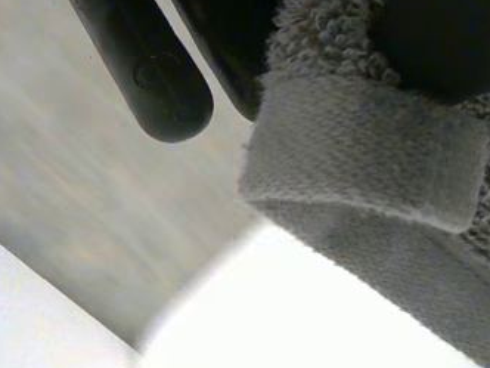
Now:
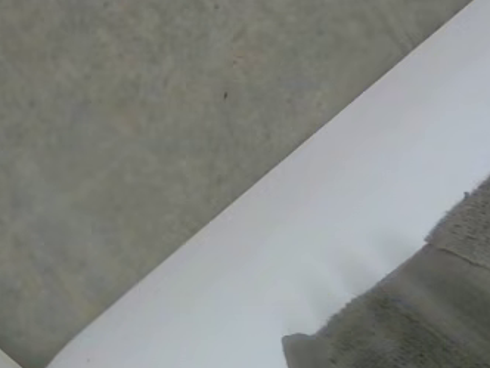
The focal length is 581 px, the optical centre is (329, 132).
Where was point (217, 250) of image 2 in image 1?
[287, 239]
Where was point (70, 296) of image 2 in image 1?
[157, 279]
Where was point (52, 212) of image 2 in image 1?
[140, 209]
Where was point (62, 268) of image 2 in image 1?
[150, 256]
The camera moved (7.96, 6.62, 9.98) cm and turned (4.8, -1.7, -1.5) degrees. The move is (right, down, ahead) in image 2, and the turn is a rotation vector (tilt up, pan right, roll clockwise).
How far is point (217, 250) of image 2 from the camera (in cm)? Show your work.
Same point in image 1: (287, 239)
Lens distortion: small
Without the rotation = (287, 239) rotated by (-4.8, 1.7, 1.5) degrees = (300, 289)
Disparity in x = 300 - 217 = 83 px
Pixels from centre = 300 - 329 = -29 px
Depth = (focal length · move right - pixels from centre · move ahead) / disparity = (581 · 7.96 - (-29) · 9.98) / 83 = (4624.76 - (-289.42)) / 83 = 4914.18 / 83 = 59.2 cm
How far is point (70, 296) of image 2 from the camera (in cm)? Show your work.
Same point in image 1: (157, 279)
Lens distortion: small
Without the rotation = (157, 279) rotated by (-4.8, 1.7, 1.5) degrees = (167, 326)
Disparity in x = 167 - 70 = 97 px
Pixels from centre = 167 - 329 = -162 px
Depth = (focal length · move right - pixels from centre · move ahead) / disparity = (581 · 7.96 - (-162) · 9.98) / 97 = (4624.76 - (-1616.76)) / 97 = 6241.52 / 97 = 64.3 cm
